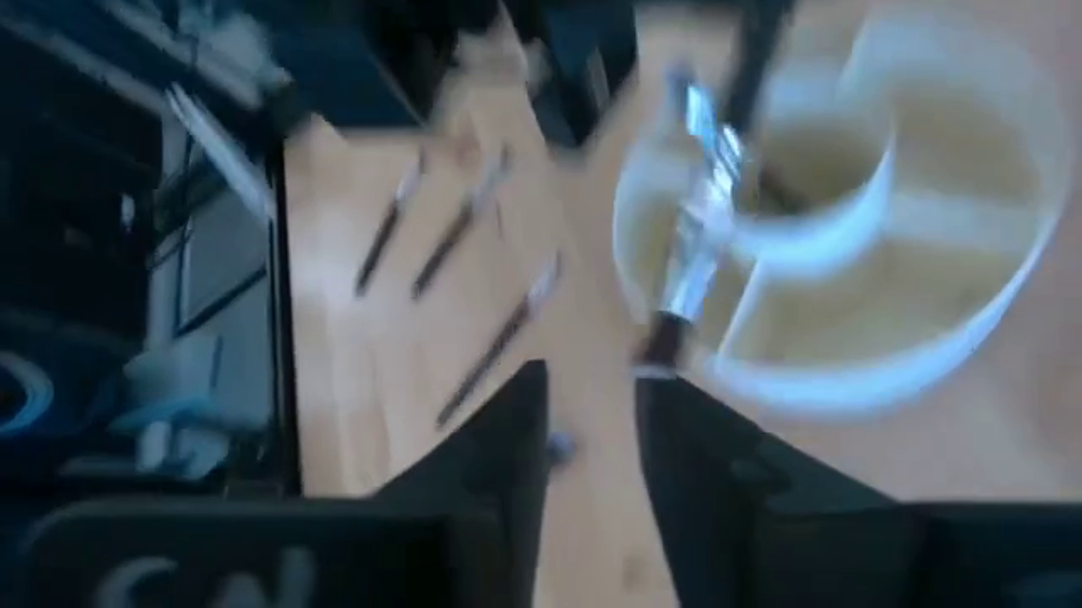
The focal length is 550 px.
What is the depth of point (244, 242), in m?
0.619
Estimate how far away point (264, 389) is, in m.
0.514
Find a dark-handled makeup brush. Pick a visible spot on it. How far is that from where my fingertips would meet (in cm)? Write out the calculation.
Where the fingertips would meet: pixel (591, 395), depth ≈ 10.9 cm
Dark-handled makeup brush: pixel (475, 201), depth ≈ 47.6 cm
Forward = object depth - fingertip depth = 47.6 - 10.9 = 36.7 cm
Right of the fingertips ≈ -6.4 cm
Down from the fingertips ≈ -10.4 cm
Straight-line distance = √(forward² + right² + down²) = √(36.7² + (-6.4)² + (-10.4)²) = 38.7 cm
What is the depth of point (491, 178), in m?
0.476
